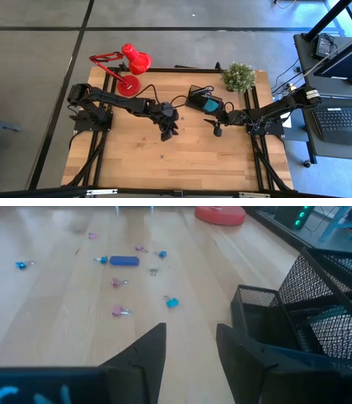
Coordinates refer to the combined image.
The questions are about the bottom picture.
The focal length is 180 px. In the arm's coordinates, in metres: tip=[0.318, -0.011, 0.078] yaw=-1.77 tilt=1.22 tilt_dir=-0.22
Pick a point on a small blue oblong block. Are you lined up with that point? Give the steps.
Small blue oblong block: at (124, 259)
Where the gripper would land, going straight down: (180, 395)
Gap right in the image ≈ -0.098 m
Gap up in the image ≈ 0.221 m
Image right, in the arm's axes = (cos(yaw), sin(yaw)) = (cos(-1.77), sin(-1.77)) = (-0.198, -0.980)
Image up, in the arm's axes = (-sin(yaw), cos(yaw)) = (0.980, -0.198)
Move = gap right × image right + gap up × image up = -0.098 × (-0.198, -0.980) + 0.221 × (0.980, -0.198) = (0.236, 0.052) m
New position = tip + move = (0.318, -0.011) + (0.236, 0.052) = (0.554, 0.041) m
Length of the move = √(0.236² + 0.052²) = 0.242 m
Lined up (within 0.02 m)? 0.242 ≥ 0.02, so no
